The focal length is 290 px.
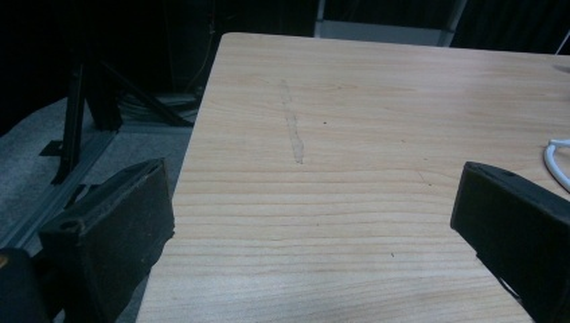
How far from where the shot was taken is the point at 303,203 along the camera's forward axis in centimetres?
19.7

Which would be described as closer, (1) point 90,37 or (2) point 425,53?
(2) point 425,53

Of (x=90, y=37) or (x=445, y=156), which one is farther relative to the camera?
(x=90, y=37)

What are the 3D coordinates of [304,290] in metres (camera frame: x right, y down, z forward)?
(0.010, 0.067, 0.151)

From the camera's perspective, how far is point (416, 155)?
25.0cm

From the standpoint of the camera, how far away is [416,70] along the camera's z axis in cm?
40.4

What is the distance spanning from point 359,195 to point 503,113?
23.3 cm

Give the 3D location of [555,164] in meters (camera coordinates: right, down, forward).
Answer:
(0.225, 0.003, 0.240)

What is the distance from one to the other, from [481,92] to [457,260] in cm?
27.9

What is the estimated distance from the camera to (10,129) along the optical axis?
1.187 meters

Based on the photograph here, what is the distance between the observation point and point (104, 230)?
61mm

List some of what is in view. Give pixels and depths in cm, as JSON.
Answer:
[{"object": "faint scratch", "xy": [292, 127], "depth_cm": 26.8}]

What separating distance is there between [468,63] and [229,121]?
394 mm

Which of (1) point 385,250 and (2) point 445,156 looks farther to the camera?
(2) point 445,156

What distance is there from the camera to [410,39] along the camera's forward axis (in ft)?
5.334

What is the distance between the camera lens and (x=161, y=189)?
8.4cm

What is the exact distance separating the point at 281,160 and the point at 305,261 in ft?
0.290

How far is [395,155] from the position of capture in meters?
0.248
